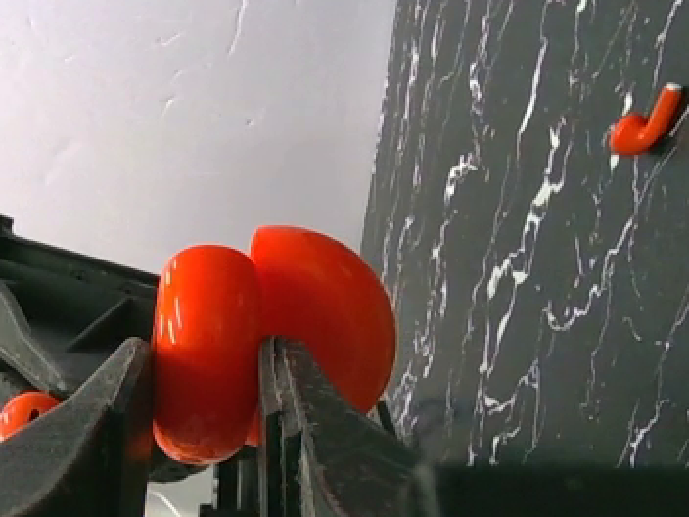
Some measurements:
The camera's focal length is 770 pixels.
how much deeper in the frame is the point at (x=267, y=376) than the point at (x=126, y=400)
(in metres) Just the number. 0.023
the point at (x=40, y=61) further than 0.31 m from cam
Write 1 for yes and 0 for no. 1
Between the point at (x=126, y=400) and the point at (x=165, y=425), how far is it? (in metres) Just the number. 0.037
What is the depth value of the point at (x=318, y=175)? (in metres) Just the number. 0.793
Now determine: the point at (x=216, y=63) or the point at (x=165, y=425), which is farther from the camera? point at (x=216, y=63)
